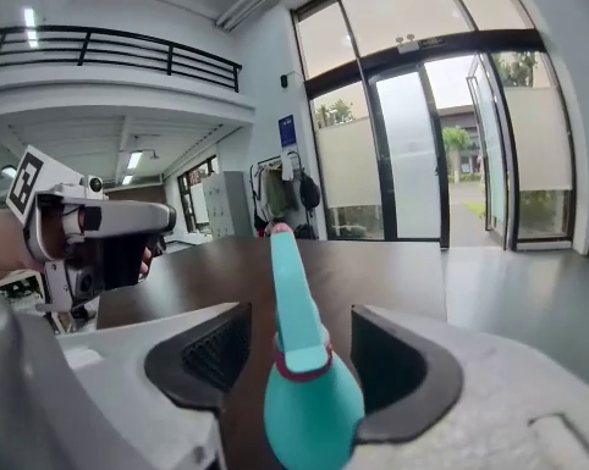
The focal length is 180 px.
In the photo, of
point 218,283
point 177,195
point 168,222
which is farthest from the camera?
point 177,195

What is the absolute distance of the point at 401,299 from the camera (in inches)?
12.92

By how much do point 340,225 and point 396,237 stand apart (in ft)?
2.836

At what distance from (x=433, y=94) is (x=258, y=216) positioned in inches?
120.37

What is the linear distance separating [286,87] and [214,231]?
119.35 inches

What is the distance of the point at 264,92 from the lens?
252.7 centimetres

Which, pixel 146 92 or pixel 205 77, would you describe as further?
pixel 205 77

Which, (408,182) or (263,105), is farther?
(263,105)

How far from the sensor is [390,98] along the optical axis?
181.1 cm

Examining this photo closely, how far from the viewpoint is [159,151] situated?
368.2 centimetres

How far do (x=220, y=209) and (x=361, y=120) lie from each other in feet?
9.355

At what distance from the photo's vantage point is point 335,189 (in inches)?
106.45

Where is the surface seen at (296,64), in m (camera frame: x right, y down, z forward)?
(0.014, -2.616, 2.154)

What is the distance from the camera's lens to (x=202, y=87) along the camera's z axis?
6.448 feet

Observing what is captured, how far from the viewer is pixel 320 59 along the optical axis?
2105 mm

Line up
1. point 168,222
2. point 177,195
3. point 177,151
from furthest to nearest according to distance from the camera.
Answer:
point 177,195 → point 177,151 → point 168,222

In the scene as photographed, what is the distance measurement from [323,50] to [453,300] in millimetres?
3587

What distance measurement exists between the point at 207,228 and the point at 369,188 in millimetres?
4798

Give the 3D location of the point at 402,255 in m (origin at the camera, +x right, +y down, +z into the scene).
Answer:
(0.321, 0.067, 0.506)

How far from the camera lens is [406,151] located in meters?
1.946

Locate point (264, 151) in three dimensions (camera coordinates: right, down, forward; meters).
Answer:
(-0.511, -1.388, 2.888)

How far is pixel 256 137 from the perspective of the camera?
2915 mm

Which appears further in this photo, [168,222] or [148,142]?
[148,142]
